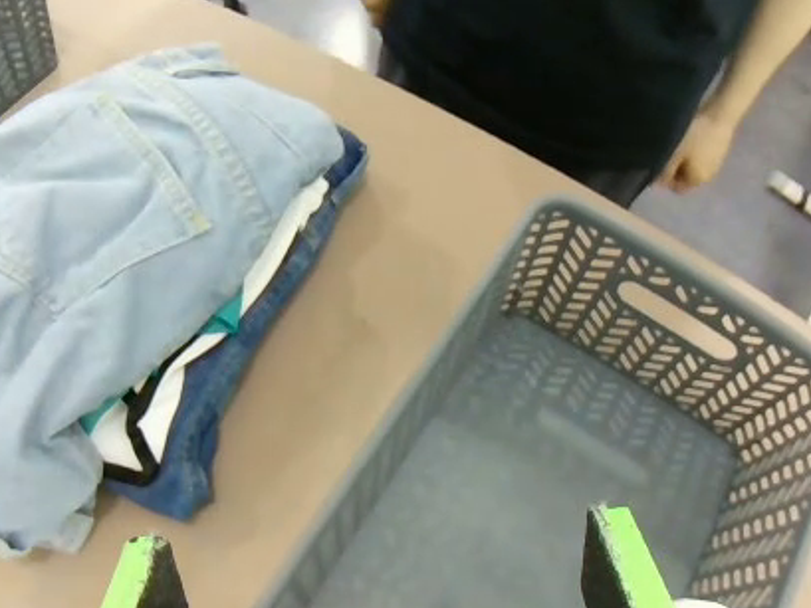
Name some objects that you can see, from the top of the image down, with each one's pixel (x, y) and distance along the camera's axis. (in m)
white garment: [110, 436], 0.388 m
dark blue jeans: [181, 486], 0.390 m

